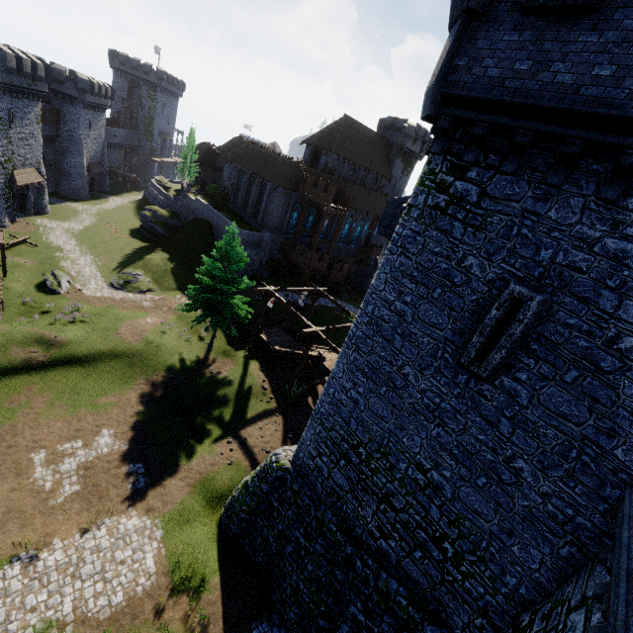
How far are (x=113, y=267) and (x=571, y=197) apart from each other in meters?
40.9

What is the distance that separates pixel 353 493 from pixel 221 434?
39.6 ft

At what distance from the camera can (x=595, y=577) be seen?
6.17 meters

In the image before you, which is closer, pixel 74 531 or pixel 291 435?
pixel 74 531

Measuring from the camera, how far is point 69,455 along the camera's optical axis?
16688 mm

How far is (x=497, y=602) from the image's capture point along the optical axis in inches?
322

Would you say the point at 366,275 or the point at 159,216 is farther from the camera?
the point at 366,275

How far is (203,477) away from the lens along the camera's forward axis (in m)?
17.8

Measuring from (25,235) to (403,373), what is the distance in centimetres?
4487

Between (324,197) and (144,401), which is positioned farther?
(324,197)

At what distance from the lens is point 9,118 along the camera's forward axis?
3325 cm

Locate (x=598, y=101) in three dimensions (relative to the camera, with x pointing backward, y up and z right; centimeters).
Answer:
(-593, 403, 529)

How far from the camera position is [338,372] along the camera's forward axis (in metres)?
11.6

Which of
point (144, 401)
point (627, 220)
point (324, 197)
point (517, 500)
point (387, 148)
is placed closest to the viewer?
point (627, 220)

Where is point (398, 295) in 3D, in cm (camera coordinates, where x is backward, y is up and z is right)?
(-971, 65, 250)

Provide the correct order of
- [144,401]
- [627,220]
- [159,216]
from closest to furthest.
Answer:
[627,220], [144,401], [159,216]

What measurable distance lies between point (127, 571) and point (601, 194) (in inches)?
777

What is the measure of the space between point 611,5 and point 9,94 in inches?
1925

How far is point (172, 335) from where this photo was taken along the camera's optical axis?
2764 centimetres

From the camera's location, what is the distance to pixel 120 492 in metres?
15.8

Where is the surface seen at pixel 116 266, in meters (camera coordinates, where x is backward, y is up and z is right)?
(-36.31, 5.73, -22.98)

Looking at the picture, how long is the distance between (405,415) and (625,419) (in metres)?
4.99

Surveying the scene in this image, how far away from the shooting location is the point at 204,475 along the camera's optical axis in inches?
704
